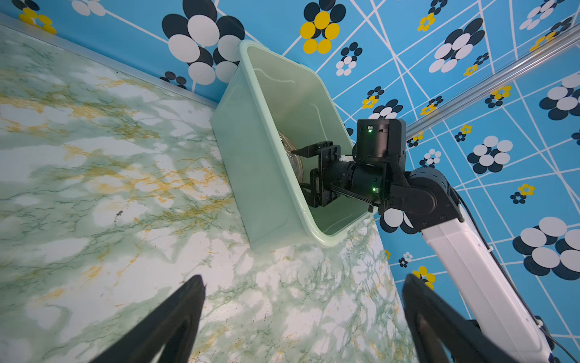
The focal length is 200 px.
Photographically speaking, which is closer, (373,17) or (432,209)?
(432,209)

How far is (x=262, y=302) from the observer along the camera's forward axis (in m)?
0.379

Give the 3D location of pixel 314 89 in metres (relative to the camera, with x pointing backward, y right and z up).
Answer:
(-0.528, 0.029, 0.193)

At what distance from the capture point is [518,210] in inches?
23.11

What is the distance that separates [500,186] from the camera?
2.040 feet

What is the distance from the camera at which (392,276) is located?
2.407 feet

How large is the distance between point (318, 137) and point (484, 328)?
16.77 inches

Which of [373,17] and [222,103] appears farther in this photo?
[373,17]

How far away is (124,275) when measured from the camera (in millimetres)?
270

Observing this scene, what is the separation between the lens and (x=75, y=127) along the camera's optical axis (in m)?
0.298

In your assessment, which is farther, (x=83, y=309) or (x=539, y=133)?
(x=539, y=133)

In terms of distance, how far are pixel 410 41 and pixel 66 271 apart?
73.1 centimetres

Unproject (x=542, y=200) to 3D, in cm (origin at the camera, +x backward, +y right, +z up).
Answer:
(-55.7, 65.9, -8.5)

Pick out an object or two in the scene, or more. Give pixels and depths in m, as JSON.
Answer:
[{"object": "bin", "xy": [251, 163], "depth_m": 0.349}]

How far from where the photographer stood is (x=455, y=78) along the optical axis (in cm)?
64.3

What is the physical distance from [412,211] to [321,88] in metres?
0.356

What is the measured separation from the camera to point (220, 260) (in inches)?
14.17

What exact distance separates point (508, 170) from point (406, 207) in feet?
1.918
